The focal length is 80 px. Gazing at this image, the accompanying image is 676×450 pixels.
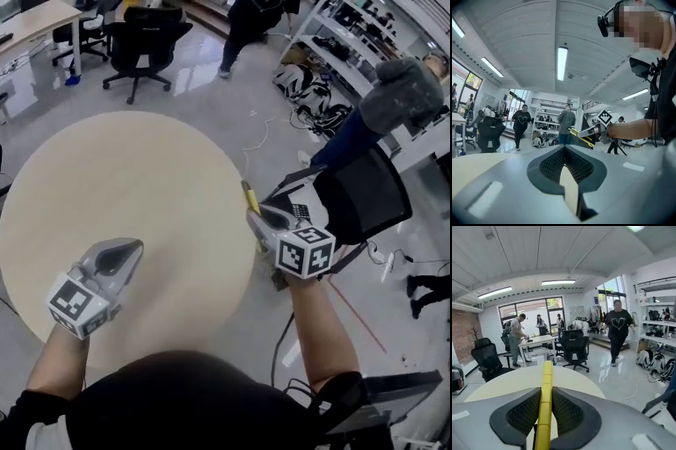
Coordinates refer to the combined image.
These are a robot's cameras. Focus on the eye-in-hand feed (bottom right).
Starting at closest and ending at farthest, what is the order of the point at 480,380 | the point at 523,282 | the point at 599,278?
the point at 480,380
the point at 523,282
the point at 599,278

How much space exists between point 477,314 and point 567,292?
507.3 cm

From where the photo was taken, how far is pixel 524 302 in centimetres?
405.2

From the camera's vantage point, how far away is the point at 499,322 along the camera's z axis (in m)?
3.61

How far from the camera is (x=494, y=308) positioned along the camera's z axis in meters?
3.40

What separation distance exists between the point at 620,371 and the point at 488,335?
5.70 meters

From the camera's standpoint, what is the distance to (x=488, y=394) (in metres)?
0.40

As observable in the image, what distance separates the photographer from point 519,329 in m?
2.17

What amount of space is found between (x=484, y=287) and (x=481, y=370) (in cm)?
261.1

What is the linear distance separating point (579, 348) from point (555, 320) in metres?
3.57

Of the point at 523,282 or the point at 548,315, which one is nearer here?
the point at 523,282

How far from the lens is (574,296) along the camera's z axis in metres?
4.66

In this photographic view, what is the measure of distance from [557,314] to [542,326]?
3.727 ft

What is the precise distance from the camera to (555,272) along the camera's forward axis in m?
2.31

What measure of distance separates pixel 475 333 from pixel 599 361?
17.171 ft

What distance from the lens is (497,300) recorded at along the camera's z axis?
3292mm

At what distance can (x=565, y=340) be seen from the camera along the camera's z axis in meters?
1.43

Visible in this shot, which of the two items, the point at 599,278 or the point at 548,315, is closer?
the point at 599,278

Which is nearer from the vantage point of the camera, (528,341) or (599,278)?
(528,341)

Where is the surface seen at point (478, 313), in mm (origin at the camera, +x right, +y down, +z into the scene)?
(-4462, -1488, 3011)

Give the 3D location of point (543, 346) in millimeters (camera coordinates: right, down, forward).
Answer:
(-969, 430, 3975)

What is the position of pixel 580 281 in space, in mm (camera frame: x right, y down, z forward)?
(864, -2646, 3689)

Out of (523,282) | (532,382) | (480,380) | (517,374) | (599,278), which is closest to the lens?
(532,382)
